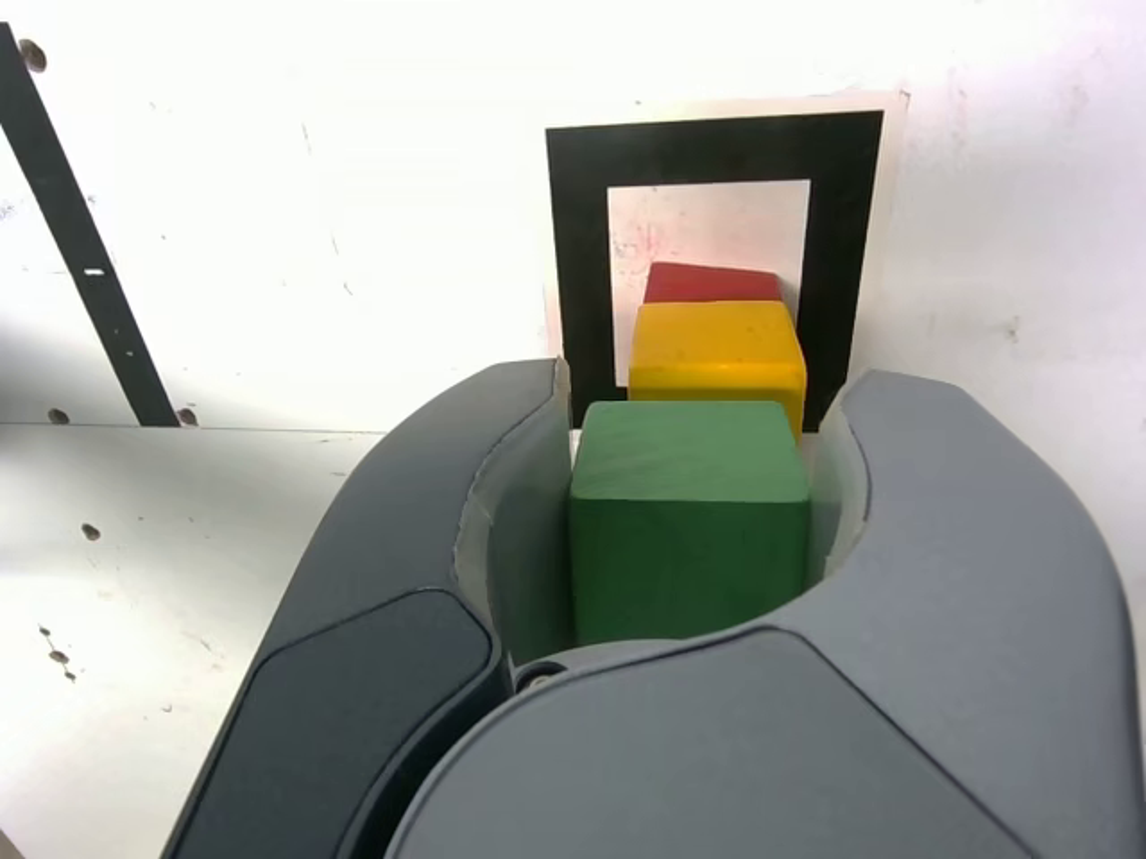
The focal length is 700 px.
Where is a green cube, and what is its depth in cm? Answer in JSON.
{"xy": [686, 516], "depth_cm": 11.0}
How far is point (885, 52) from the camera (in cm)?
18.8
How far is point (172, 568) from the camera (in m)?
0.346
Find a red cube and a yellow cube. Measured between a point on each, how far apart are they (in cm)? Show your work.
Red cube: pixel (711, 283), depth ≈ 21.9 cm
Yellow cube: pixel (715, 369), depth ≈ 16.1 cm
Difference in the image plane ≈ 3.4 cm
Depth difference = 21.9 - 16.1 = 5.8 cm
Straight-line distance = sqrt(difference in the image plane^2 + depth difference^2) = sqrt(3.4^2 + 5.8^2) = 6.7 cm
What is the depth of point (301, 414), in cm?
28.3
